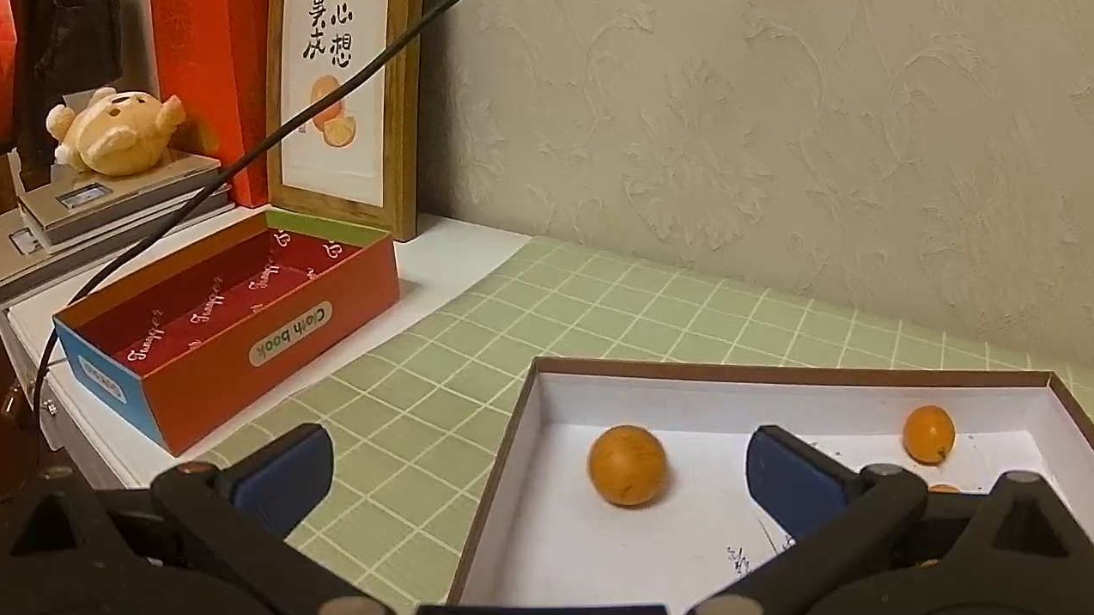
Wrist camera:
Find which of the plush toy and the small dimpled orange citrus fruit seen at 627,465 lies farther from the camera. plush toy
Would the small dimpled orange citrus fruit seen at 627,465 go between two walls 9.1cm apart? Yep.
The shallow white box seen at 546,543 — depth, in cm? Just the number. 28.8
